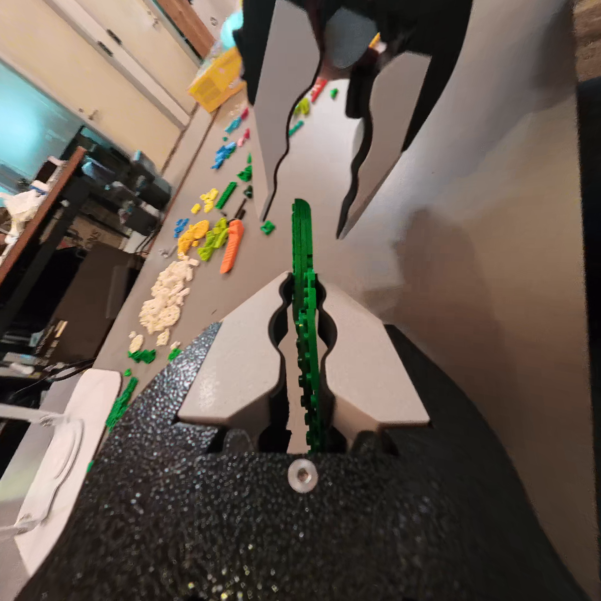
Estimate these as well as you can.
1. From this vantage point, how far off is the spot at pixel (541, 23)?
Approx. 0.187 metres.
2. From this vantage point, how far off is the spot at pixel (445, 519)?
Approx. 0.044 metres.
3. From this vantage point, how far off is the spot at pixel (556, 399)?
Approx. 0.111 metres.
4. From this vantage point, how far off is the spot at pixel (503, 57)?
Approx. 0.196 metres.
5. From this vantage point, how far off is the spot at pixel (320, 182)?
Approx. 0.270 metres.
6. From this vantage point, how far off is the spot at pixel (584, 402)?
Approx. 0.105 metres.
